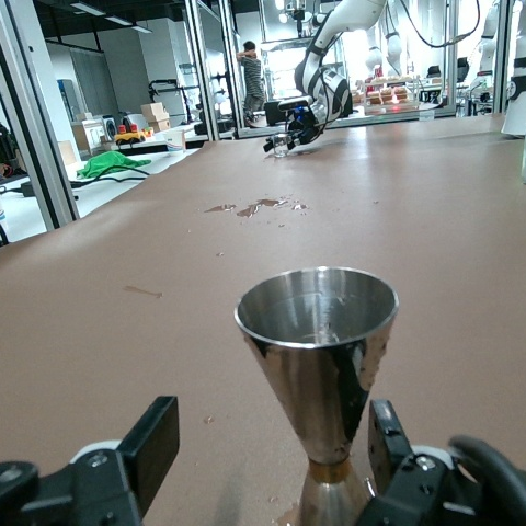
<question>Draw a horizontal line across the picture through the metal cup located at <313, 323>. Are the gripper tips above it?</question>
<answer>No.</answer>
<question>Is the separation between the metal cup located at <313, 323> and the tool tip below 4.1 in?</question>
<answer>Yes.</answer>
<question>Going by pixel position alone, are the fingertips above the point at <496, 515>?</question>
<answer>Yes.</answer>
